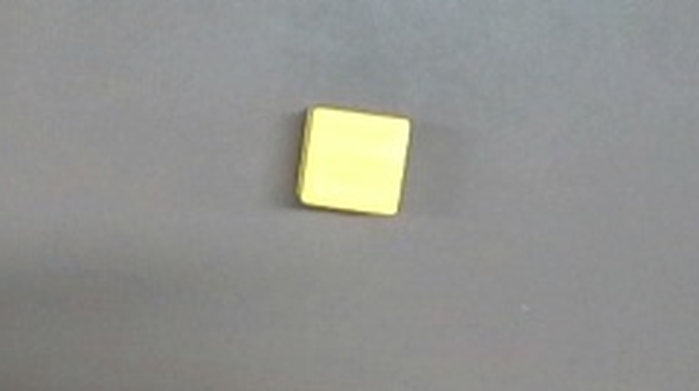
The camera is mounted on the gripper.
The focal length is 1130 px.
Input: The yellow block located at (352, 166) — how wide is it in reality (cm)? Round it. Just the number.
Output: 5
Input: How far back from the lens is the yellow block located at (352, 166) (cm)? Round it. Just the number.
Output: 57
